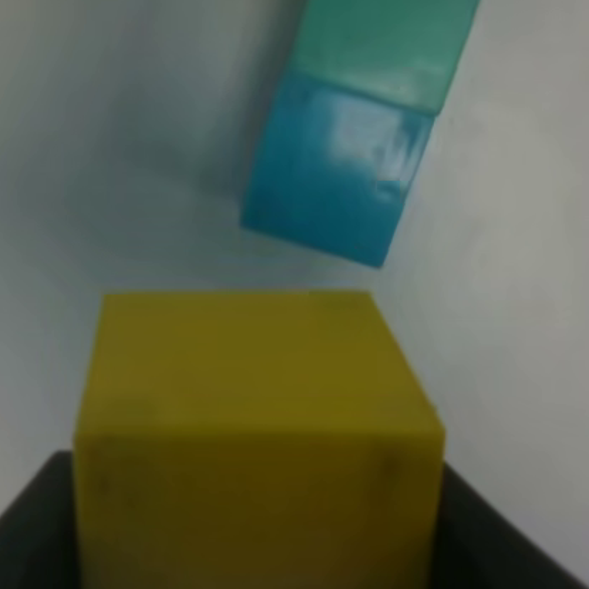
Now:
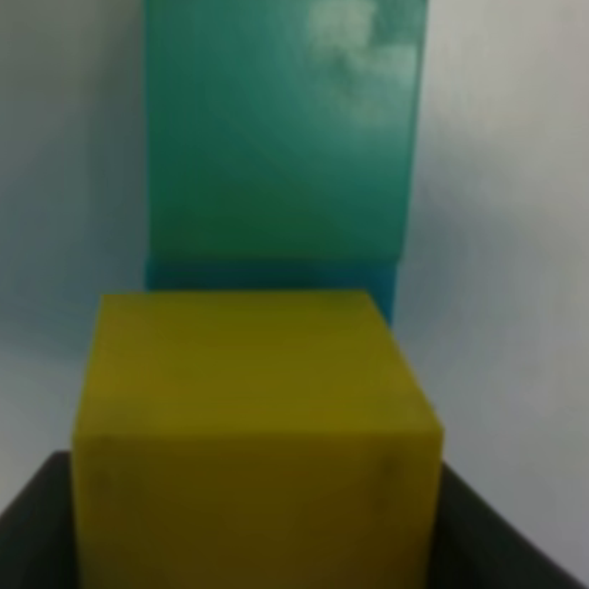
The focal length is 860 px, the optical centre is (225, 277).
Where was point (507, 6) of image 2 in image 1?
[536, 5]
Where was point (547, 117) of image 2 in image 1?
[544, 88]
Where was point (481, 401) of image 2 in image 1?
[451, 289]
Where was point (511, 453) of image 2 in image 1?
[462, 336]
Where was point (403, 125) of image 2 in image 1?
[462, 29]
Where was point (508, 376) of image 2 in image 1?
[474, 274]
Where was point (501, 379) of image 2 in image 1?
[469, 275]
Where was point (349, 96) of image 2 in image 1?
[434, 0]
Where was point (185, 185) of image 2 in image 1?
[316, 31]
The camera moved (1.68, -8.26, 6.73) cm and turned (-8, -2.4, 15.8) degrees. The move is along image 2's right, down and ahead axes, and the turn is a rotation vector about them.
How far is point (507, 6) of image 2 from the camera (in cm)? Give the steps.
Same point in image 1: (536, 5)
Lens distortion: small
Without the rotation = (536, 5) rotated by (8, 2.4, -15.8) degrees = (488, -226)
Disparity in y = -226 - 6 = -232 px
Pixels from centre = -226 - 277 = -503 px
Depth = (focal length × move down - pixels from centre × move ahead) / disparity = (860 × (-8.26) - (-503) × 6.73) / (-232) = (-7103.6 - (-3385.19)) / (-232) = -3718.41 / (-232) = 16.0 cm
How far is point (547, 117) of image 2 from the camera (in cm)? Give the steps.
Same point in image 1: (544, 88)
Lens distortion: small
Without the rotation = (544, 88) rotated by (8, 2.4, -15.8) degrees = (517, -137)
Disparity in y = -137 - 117 = -254 px
Pixels from centre = -137 - 277 = -414 px
Depth = (focal length × move down - pixels from centre × move ahead) / disparity = (860 × (-8.26) - (-414) × 6.73) / (-254) = (-7103.6 - (-2786.22)) / (-254) = -4317.38 / (-254) = 17.0 cm
